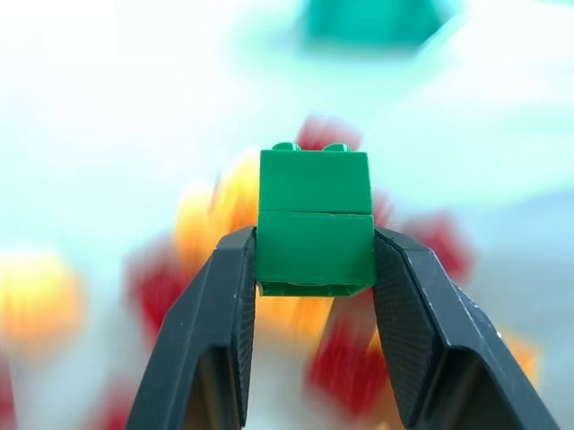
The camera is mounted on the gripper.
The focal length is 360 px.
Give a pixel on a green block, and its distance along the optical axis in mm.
(315, 218), 94 millimeters
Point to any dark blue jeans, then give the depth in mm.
Not in the image.
